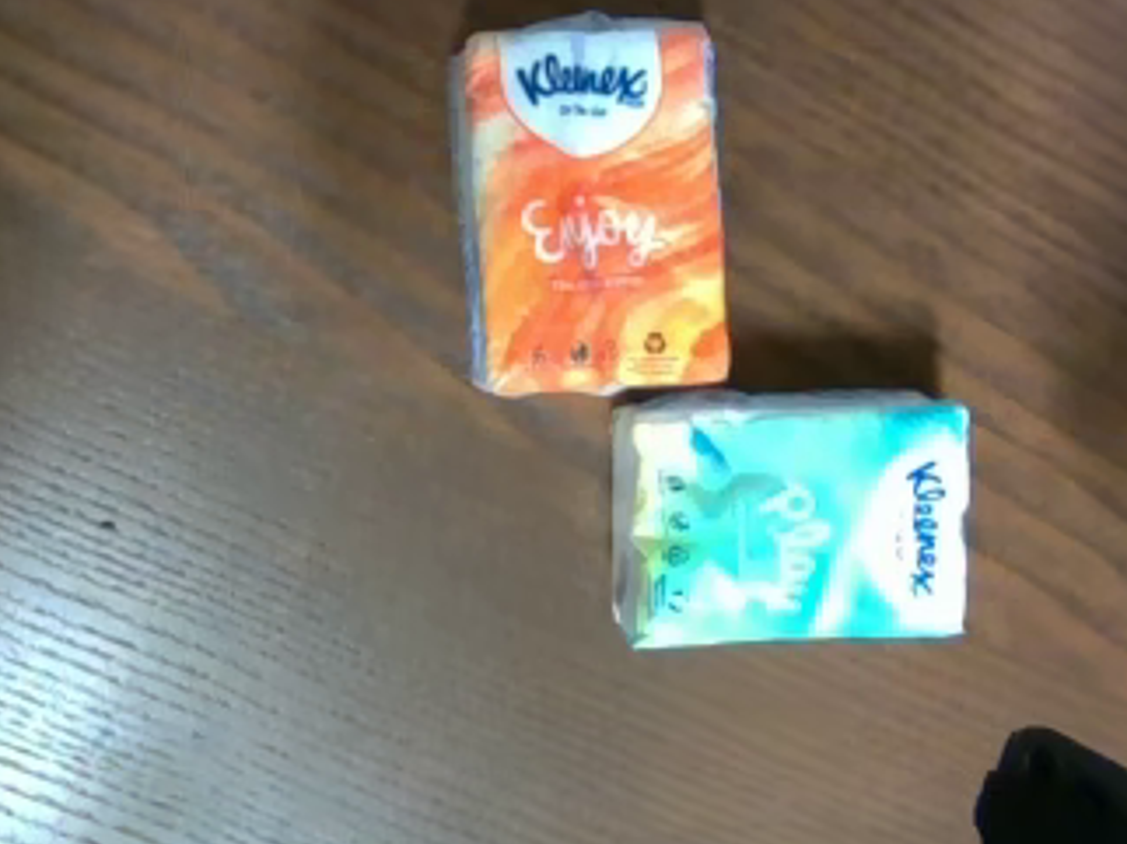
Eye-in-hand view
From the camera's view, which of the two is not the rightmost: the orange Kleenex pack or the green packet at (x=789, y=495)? The orange Kleenex pack
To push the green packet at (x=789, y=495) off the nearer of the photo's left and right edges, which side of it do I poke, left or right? Left
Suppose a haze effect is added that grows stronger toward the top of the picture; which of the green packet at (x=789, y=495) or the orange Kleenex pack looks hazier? The orange Kleenex pack
